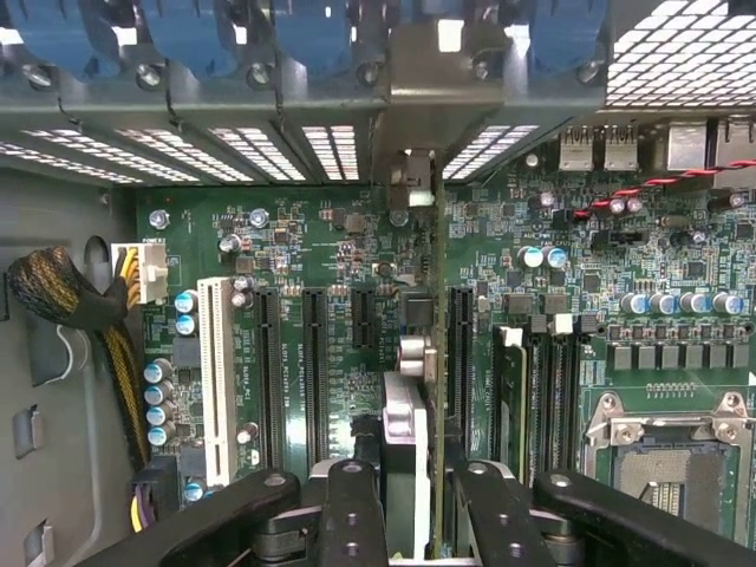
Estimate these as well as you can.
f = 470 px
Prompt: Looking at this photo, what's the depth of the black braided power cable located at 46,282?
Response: 0.13 metres

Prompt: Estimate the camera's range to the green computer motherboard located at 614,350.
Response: 0.20 metres

